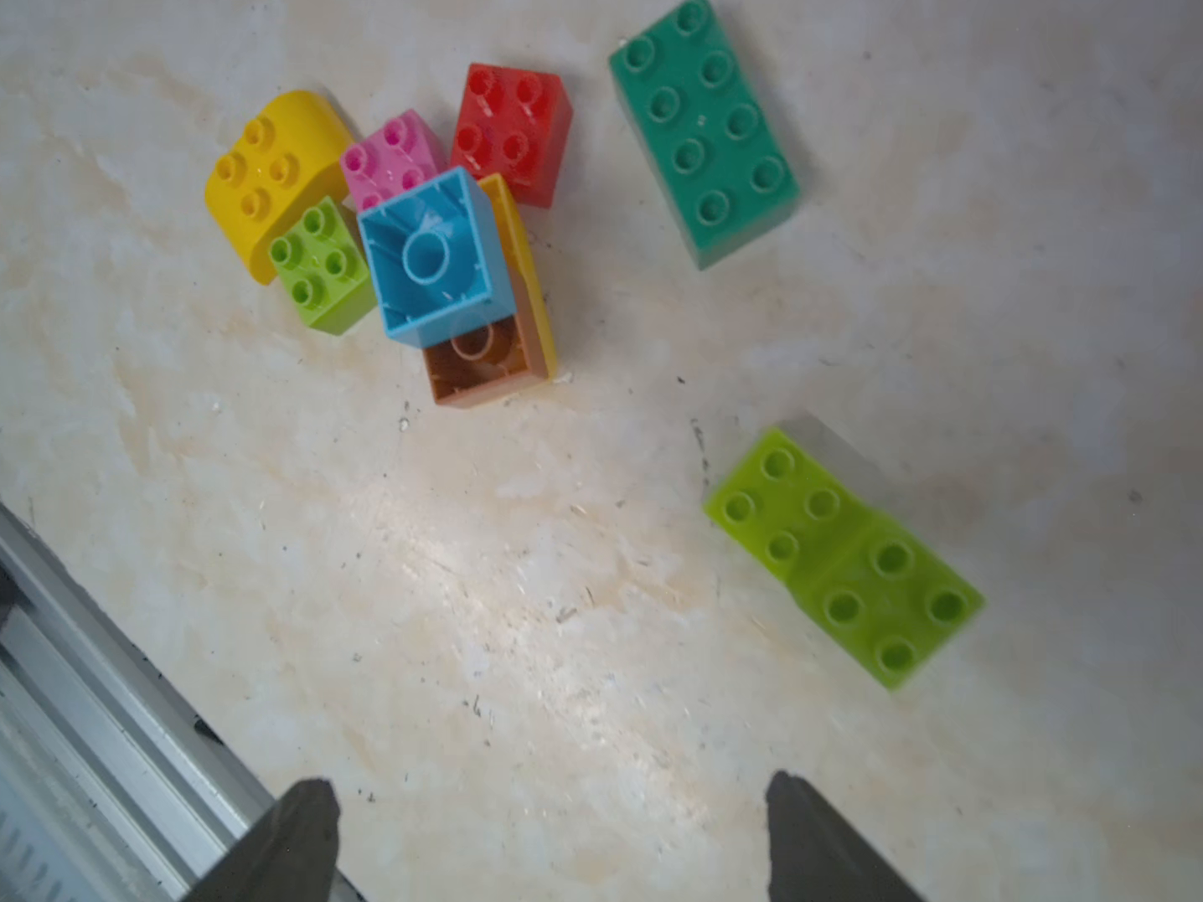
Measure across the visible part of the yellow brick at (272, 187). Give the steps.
True size ≈ 5.9 cm
Opposite edges: (228, 238), (337, 114)
Apparent size = √((337 - 228)² + (238 - 114)²) = 165 px
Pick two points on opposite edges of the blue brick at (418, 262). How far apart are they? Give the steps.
True size ≈ 3.5 cm
Opposite edges: (372, 275), (499, 242)
Apparent size = √((499 - 372)² + (275 - 242)²) = 131 px
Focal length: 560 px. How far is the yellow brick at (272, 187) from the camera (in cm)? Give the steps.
Depth = focal length · true size / apparent size = 560 · 5.9 / 165 = 20.0 cm
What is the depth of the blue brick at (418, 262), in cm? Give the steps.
Depth = focal length · true size / apparent size = 560 · 3.5 / 131 = 15.0 cm
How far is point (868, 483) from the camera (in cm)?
17.3
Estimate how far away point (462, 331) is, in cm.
16.0
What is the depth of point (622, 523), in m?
0.20
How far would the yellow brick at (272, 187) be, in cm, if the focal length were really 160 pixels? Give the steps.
Depth = focal length · true size / apparent size = 160 · 5.9 / 165 = 5.7 cm
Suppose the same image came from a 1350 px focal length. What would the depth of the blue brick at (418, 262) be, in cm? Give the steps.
Depth = focal length · true size / apparent size = 1350 · 3.5 / 131 = 36.1 cm
